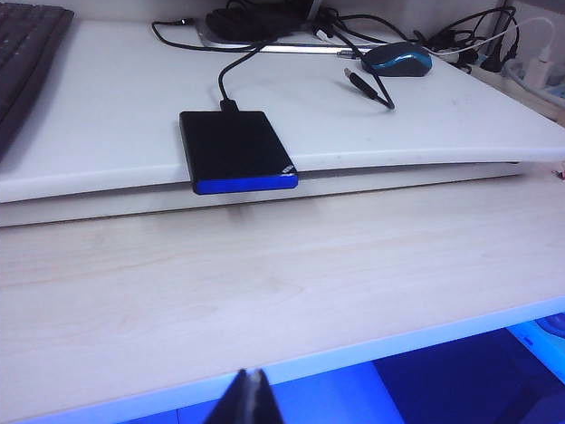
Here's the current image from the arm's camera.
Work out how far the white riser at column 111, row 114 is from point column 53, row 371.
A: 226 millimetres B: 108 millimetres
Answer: A
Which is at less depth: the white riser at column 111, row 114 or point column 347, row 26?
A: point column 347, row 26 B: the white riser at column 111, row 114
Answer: B
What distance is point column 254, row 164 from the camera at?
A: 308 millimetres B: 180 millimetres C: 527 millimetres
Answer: A
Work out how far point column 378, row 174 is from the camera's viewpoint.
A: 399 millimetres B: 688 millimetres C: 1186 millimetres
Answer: A
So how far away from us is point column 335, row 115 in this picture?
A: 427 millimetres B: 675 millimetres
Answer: A
